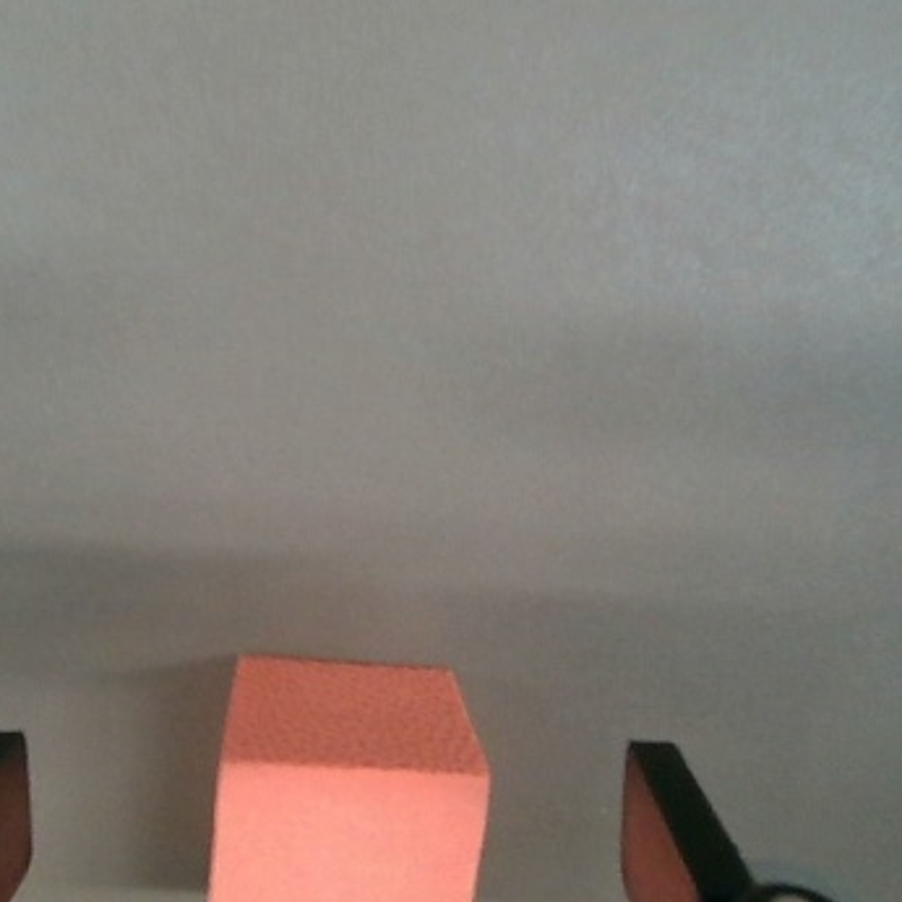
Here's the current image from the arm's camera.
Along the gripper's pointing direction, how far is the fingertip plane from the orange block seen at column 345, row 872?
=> 56 mm along the approach axis.
